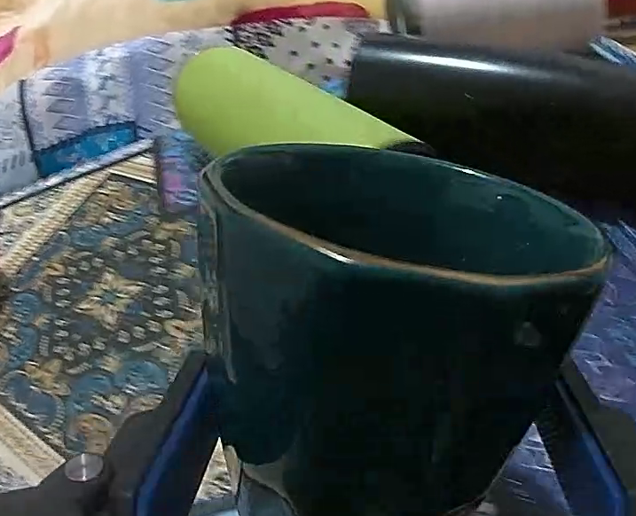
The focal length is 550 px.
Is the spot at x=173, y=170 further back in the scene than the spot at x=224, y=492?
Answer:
yep
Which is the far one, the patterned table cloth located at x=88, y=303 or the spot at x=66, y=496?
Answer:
patterned table cloth located at x=88, y=303
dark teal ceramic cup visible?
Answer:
yep
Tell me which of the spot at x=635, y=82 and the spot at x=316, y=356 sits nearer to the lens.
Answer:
spot at x=316, y=356
